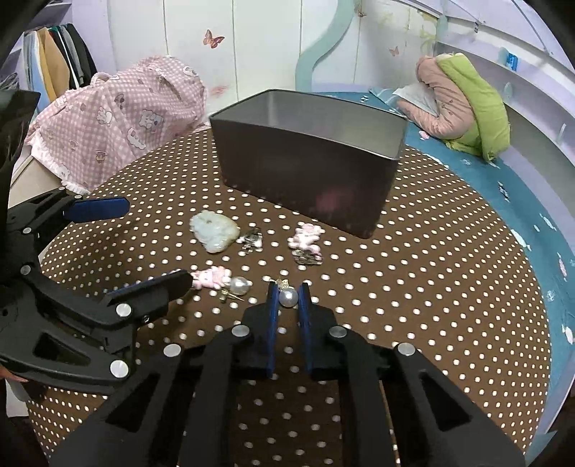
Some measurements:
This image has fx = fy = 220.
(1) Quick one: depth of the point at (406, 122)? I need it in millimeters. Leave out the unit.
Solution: 152
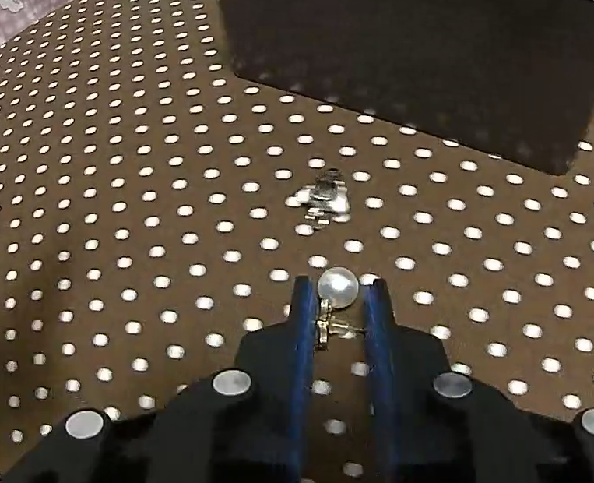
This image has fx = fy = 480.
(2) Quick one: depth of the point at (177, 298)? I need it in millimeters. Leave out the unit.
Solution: 143
